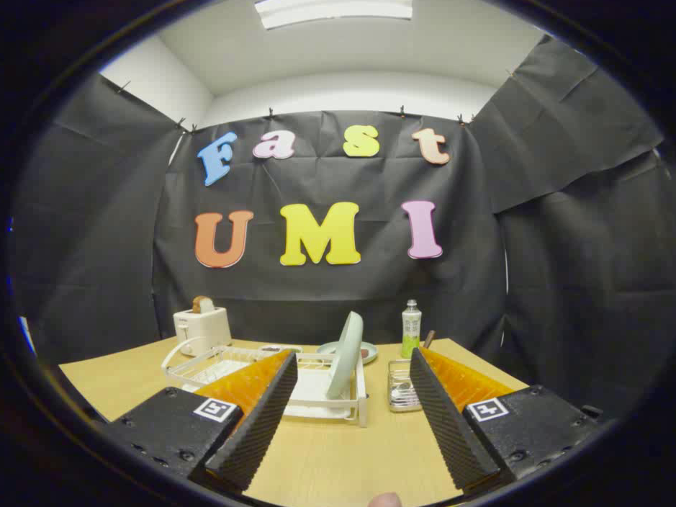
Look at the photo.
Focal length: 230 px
Q: Is pixel column 183, row 224 or is the basket at pixel column 402, row 395 the farther one from the camera?
A: pixel column 183, row 224
Q: What is the distance between the camera and pixel column 379, row 159 (mm)? Number only.
A: 1052
Q: At which pixel can you see a dish rack, and how far away, in mm?
A: column 321, row 406, 278 millimeters
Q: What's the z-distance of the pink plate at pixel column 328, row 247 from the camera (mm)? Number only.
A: no pink plate visible
Q: From where this photo was taken, how far away is pixel column 271, row 202 (mm)? Number only.
A: 1002
